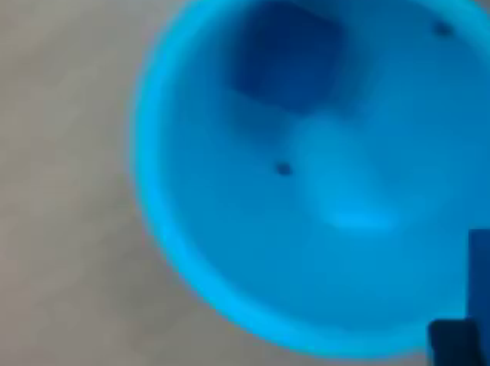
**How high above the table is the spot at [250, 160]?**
About 1.7 cm.

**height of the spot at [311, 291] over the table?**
About 5.5 cm.

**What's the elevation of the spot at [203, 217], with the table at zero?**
About 5.9 cm.

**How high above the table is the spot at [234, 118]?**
About 1.7 cm.

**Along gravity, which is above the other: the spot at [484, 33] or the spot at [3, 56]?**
The spot at [484, 33].

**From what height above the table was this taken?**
About 28.9 cm.

